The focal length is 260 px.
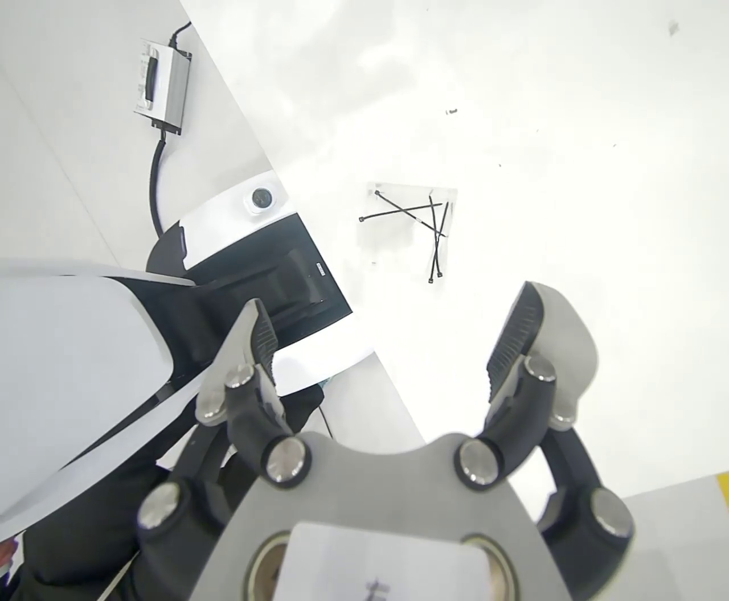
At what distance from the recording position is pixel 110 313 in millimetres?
263

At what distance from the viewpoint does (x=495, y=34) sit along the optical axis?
25.3cm

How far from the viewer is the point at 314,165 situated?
30.0cm

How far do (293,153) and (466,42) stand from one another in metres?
0.217

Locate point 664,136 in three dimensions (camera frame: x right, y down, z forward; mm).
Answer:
(274, -142, 249)

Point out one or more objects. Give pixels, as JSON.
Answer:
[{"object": "zip ties", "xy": [413, 213]}]

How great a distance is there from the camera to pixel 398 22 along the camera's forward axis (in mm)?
263

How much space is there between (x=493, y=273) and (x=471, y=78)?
0.678 feet

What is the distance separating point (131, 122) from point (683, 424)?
5.626 feet

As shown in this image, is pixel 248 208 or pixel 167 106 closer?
pixel 248 208

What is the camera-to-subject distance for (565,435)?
0.075 metres

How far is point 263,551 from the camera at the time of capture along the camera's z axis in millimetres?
46

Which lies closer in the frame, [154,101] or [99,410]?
[99,410]

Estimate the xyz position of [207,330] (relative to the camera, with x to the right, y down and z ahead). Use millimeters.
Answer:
(-427, 118, 603)

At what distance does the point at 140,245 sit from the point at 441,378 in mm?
1384

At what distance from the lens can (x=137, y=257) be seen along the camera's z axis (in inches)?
43.31

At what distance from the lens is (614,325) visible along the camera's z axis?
0.940 feet

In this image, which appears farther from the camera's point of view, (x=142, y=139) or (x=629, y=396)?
(x=142, y=139)
